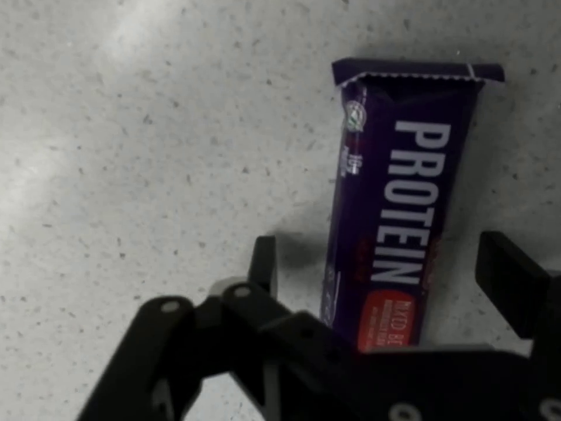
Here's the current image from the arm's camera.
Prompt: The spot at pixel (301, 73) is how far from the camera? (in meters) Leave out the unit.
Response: 0.141

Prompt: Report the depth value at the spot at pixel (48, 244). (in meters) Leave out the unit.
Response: 0.175

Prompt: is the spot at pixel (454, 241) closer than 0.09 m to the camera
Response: No.

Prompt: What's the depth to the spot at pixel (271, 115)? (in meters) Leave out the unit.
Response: 0.147

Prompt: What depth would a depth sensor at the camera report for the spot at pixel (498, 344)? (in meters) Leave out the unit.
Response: 0.175

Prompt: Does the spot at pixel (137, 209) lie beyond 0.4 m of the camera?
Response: No.

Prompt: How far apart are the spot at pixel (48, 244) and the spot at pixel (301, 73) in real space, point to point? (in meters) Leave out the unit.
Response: 0.121

